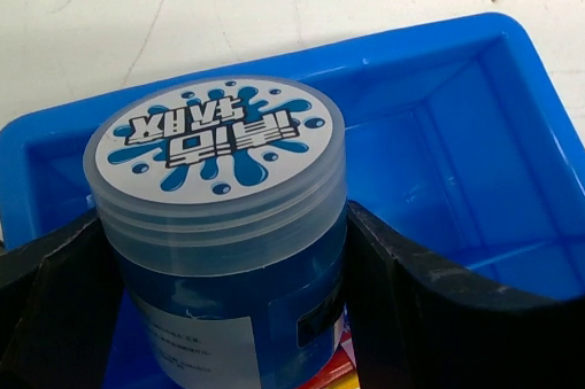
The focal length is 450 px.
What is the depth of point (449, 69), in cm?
19.6
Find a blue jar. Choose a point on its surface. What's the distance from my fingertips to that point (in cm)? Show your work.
Where the fingertips would meet: pixel (234, 209), depth ~ 14.9 cm
Blue jar: pixel (217, 181), depth ~ 8.5 cm
Forward = object depth - fingertip depth = 8.5 - 14.9 = -6.4 cm
Right of the fingertips ~ -0.1 cm
Down from the fingertips ~ -1.2 cm
Total distance = sqrt(forward**2 + right**2 + down**2) = sqrt((-6.4)**2 + (-0.1)**2 + (-1.2)**2) = 6.5 cm
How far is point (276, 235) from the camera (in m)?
0.085
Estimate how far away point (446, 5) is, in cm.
27.5
